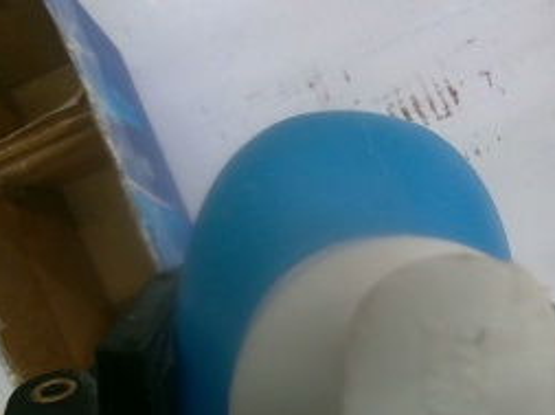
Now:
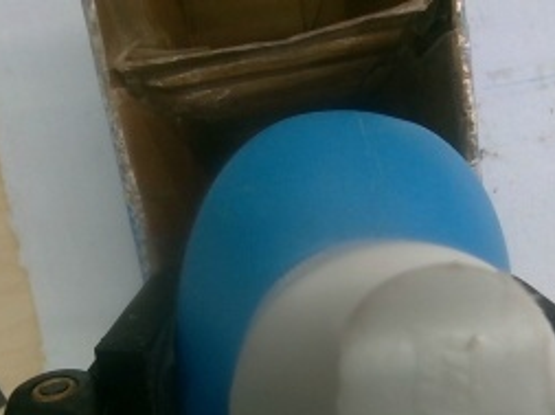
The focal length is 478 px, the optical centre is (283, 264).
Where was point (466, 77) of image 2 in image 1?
[107, 135]
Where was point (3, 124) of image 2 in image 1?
out of view
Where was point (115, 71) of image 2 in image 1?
out of view
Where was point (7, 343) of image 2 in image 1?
out of view
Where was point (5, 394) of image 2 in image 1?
out of view
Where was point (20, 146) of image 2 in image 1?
out of view
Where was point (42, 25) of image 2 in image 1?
out of view
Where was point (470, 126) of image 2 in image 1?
[117, 160]
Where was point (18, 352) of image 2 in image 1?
out of view
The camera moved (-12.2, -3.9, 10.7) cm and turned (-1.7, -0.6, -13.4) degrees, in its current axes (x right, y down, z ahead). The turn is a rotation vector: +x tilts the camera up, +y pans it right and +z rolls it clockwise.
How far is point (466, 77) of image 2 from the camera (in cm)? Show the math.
In image 1: (107, 135)
Lens distortion: small
With the camera's turn undone = (107, 135) rotated by (1.7, 0.6, 13.4) degrees = (147, 83)
Disparity in x = 147 − 466 = -319 px
Pixels from centre = 147 − 283 = -136 px
Depth = (focal length × move right − pixels from centre × move ahead) ÷ disparity = (478 × (-12.2) − (-136) × 10.7) ÷ (-319) = (-5831.6 − (-1455.2)) ÷ (-319) = -4376.4 ÷ (-319) = 13.7 cm
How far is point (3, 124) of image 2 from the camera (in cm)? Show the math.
In image 1: out of view, so can't triangulate
Depth by eye ≈ 30.7 cm
